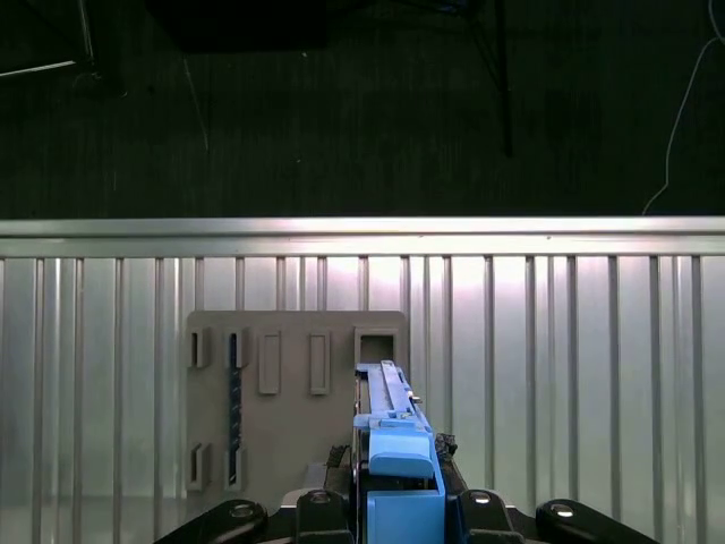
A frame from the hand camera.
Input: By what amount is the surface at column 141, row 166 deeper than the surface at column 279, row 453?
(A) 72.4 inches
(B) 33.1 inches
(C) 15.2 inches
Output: (B)
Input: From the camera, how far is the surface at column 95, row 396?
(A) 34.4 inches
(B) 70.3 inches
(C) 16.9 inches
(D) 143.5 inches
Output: (C)
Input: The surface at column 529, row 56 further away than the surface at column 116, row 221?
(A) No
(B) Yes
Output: (B)
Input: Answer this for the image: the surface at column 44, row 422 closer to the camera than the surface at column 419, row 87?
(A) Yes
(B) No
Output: (A)
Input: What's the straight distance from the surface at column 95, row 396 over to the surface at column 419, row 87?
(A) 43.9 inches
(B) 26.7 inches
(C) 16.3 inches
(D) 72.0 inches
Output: (A)
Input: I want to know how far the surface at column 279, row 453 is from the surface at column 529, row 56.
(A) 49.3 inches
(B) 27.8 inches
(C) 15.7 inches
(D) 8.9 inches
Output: (A)
